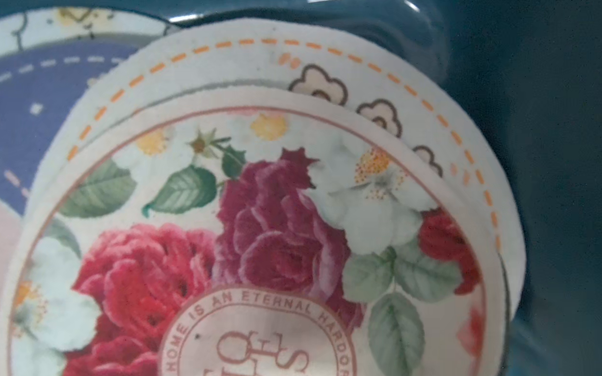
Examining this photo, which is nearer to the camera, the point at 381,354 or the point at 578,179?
the point at 578,179

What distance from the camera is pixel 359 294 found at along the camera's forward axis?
4.51 inches

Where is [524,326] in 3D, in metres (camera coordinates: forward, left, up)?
(0.120, -0.092, -0.053)

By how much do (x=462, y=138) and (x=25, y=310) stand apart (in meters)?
0.161

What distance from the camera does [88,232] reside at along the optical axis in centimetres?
11.5

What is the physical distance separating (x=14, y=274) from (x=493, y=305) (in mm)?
160

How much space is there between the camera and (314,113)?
117mm

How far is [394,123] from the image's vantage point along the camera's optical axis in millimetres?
120

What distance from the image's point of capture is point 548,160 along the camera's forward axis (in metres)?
0.097

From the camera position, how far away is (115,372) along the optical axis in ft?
0.377

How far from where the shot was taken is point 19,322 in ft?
0.380

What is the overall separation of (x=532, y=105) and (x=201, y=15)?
12.3 centimetres

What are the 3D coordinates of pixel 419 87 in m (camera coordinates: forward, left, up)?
(0.121, -0.045, 0.035)

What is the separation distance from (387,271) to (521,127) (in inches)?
2.61

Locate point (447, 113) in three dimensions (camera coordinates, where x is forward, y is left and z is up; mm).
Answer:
(119, -56, 26)

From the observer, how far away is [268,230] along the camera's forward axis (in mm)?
114

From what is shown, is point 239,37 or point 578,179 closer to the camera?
point 578,179

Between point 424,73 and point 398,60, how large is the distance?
0.014m

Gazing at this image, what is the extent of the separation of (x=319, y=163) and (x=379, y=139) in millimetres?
24

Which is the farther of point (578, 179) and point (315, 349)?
point (315, 349)

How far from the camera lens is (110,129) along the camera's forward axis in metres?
0.116
